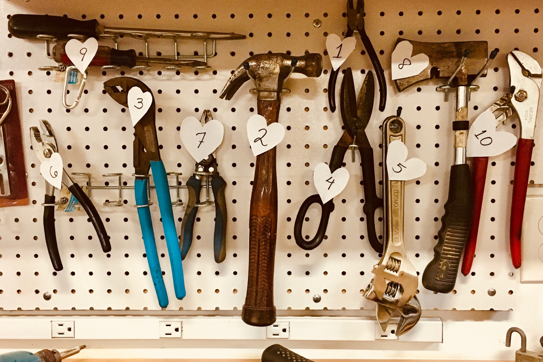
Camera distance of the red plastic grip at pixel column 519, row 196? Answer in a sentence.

From where the picture was taken, the red plastic grip at pixel column 519, row 196 is about 54.5 centimetres away.

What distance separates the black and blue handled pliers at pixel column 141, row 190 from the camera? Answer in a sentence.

The z-distance from the camera to the black and blue handled pliers at pixel column 141, row 190 is 54.0 centimetres.

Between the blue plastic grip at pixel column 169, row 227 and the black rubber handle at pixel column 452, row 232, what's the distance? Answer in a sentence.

The vector from the blue plastic grip at pixel column 169, row 227 to the black rubber handle at pixel column 452, row 232 has a length of 34.3 centimetres.

